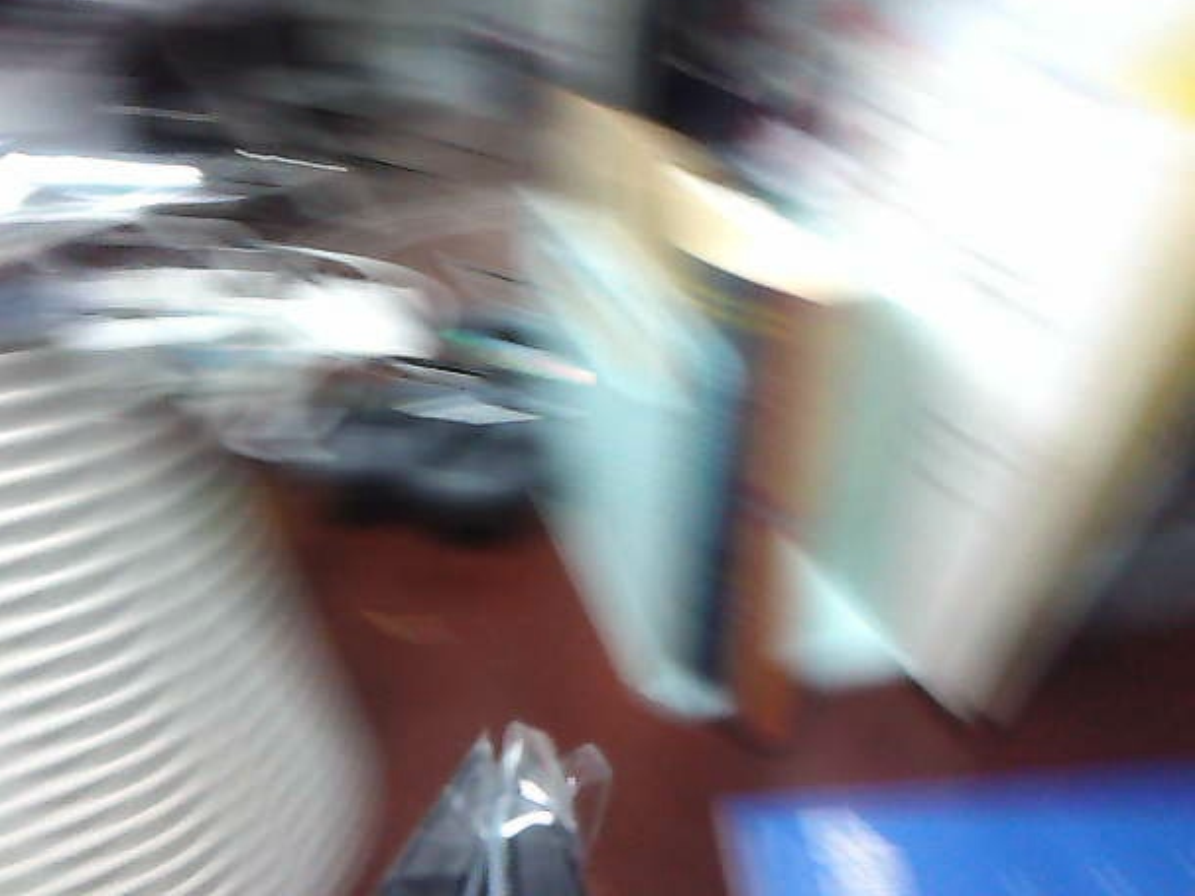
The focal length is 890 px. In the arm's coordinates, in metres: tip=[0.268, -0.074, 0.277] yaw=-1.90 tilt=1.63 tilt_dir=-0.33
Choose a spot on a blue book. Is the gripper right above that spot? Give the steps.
Blue book: at (957, 837)
Where the gripper would land: below the picture
Gap right in the picture ≈ 0.128 m
Gap up in the picture ≈ 0.173 m
Picture right, in the arm's axes = (cos(yaw), sin(yaw)) = (cos(-1.90), sin(-1.90)) = (-0.323, -0.946)
Picture up, in the arm's axes = (-sin(yaw), cos(yaw)) = (0.946, -0.323)
Move = gap right × picture right + gap up × picture up = 0.128 × (-0.323, -0.946) + 0.173 × (0.946, -0.323) = (0.122, -0.177) m
New position = tip + move = (0.268, -0.074) + (0.122, -0.177) = (0.390, -0.251) m
Length of the move = √(0.122² + (-0.177)²) = 0.215 m
Lined up (within 0.02 m)? 0.215 ≥ 0.02, so no
